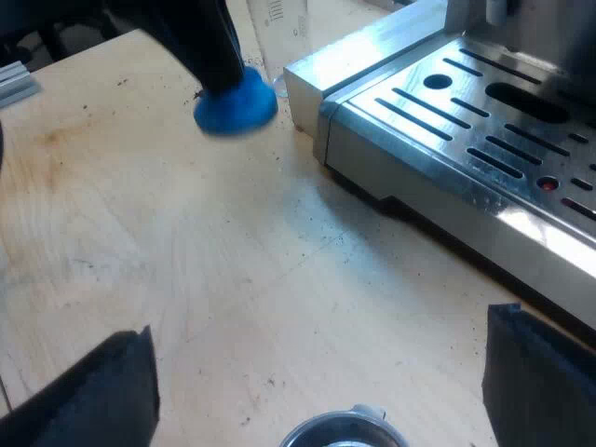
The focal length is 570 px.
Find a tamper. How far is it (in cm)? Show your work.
Pixel: (237, 104)
Edge pixels: (200, 128), (271, 87)
Size in pixels = sqrt((271 - 200)^2 + (128 - 87)^2) = 82 px
Actual size ≈ 4.7 cm
Distance from the camera = focal length * actual size / size in pixels = 570 * 4.7 / 82 = 32.7 cm
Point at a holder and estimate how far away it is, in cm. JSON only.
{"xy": [340, 431], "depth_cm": 25.1}
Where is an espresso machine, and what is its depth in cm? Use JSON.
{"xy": [466, 140], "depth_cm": 33.2}
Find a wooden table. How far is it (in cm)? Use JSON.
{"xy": [233, 270], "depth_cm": 36.3}
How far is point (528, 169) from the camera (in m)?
0.31
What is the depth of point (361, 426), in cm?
24.6
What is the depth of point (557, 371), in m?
0.08
